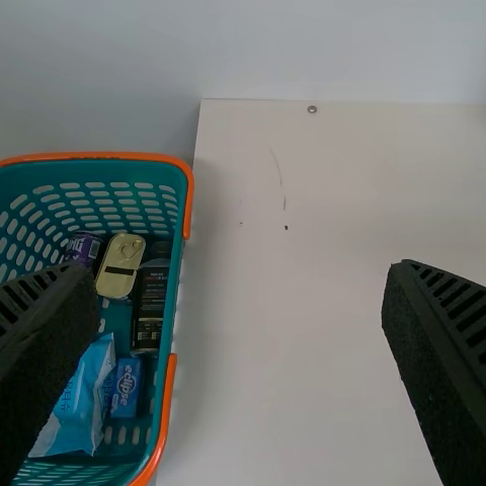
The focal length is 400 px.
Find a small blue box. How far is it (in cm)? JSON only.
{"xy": [127, 388], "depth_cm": 52.1}
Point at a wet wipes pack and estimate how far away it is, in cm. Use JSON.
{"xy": [76, 405], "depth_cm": 48.6}
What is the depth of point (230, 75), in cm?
57.2
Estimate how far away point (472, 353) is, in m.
0.077
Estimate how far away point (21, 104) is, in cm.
61.5
